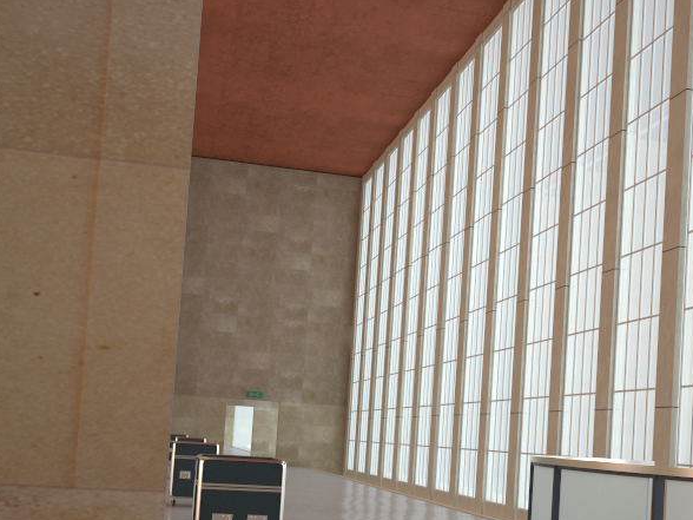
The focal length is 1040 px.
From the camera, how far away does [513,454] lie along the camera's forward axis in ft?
103

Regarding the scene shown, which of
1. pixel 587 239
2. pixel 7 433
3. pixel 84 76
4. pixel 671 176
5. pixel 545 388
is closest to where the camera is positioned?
pixel 7 433

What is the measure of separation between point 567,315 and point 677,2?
28.9 feet

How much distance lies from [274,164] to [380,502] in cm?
3459

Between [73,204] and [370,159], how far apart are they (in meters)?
52.8

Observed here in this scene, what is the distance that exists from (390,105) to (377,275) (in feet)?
32.7

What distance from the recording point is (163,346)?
6727 mm

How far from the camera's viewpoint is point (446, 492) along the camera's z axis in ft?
127

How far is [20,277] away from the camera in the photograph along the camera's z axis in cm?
668

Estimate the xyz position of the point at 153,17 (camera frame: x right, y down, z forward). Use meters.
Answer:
(-1.21, -1.53, 7.05)

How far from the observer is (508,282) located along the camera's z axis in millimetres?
34112

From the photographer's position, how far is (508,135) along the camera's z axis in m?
36.0

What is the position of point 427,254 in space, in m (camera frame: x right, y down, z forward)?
(3.50, -0.25, 45.40)

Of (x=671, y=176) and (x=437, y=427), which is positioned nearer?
(x=671, y=176)

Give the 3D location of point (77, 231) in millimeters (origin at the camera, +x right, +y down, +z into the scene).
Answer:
(-1673, -163, 6779)

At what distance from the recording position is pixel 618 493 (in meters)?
10.1

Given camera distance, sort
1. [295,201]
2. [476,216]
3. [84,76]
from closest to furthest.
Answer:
[84,76]
[476,216]
[295,201]

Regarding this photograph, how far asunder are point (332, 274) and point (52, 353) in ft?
182

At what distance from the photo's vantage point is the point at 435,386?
4154 centimetres

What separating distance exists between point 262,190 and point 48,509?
5615 cm

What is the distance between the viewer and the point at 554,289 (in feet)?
98.3

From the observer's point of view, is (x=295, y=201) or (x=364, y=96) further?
(x=295, y=201)

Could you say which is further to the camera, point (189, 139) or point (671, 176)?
point (671, 176)
